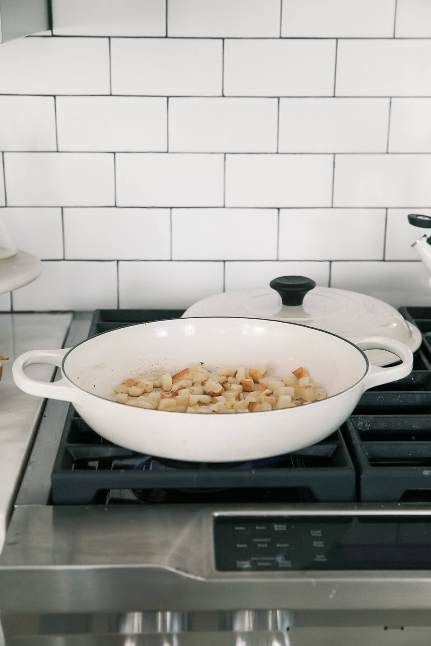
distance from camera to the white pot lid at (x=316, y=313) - 120.5 centimetres
